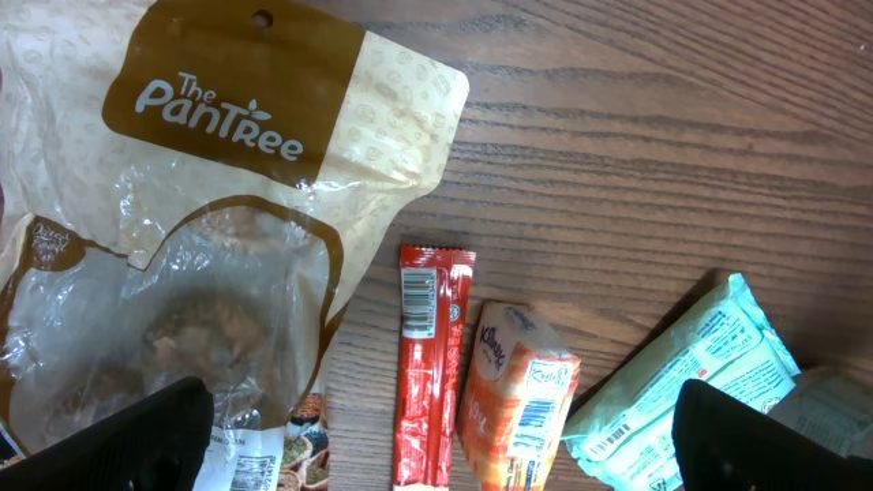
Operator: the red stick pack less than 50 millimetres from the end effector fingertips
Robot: no
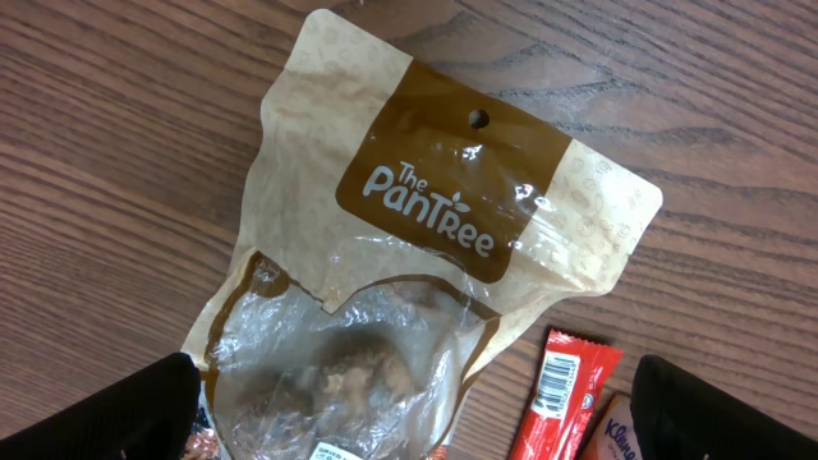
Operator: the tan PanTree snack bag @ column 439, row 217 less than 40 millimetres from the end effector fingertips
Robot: no
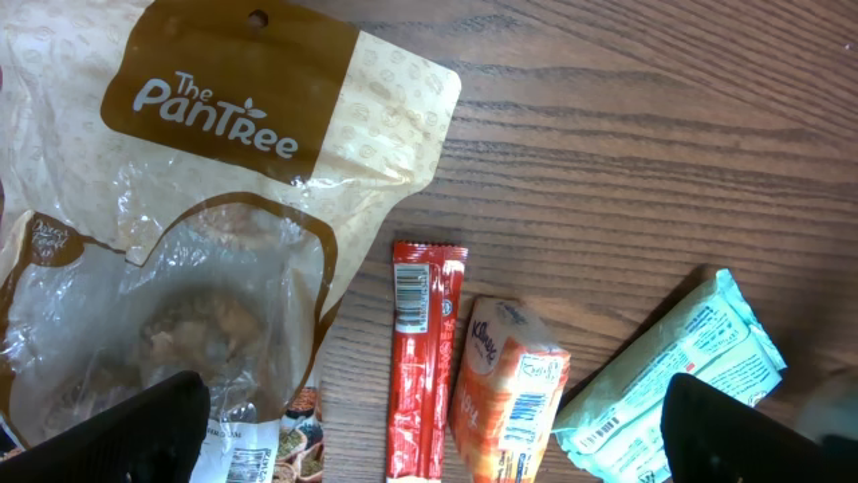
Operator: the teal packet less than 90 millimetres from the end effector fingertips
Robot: no
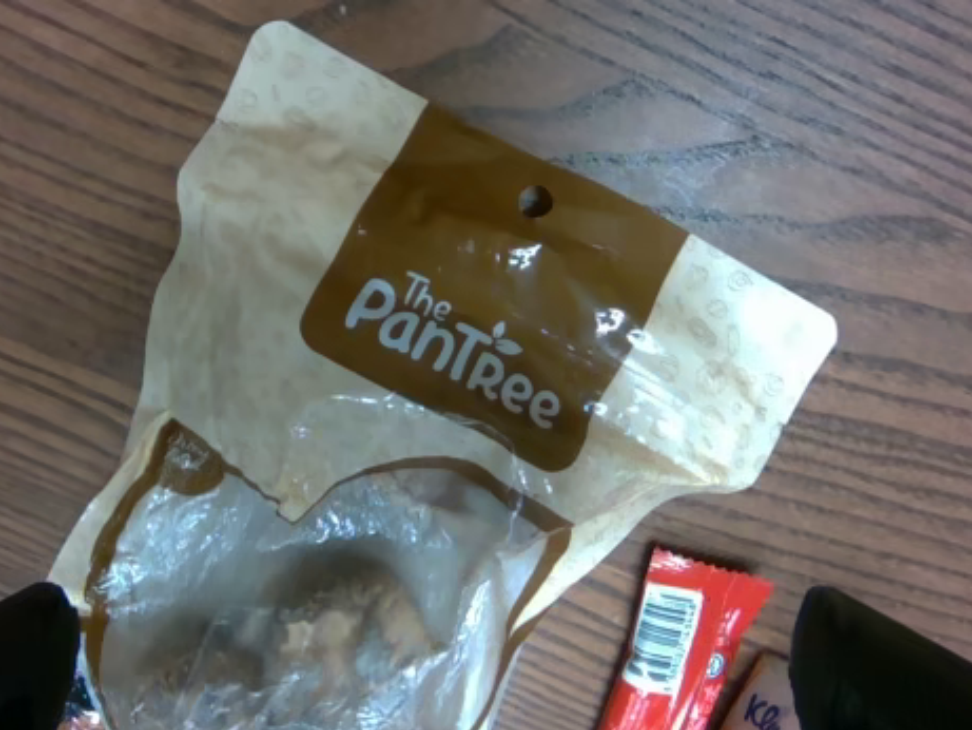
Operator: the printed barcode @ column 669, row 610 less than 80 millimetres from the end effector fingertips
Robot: no
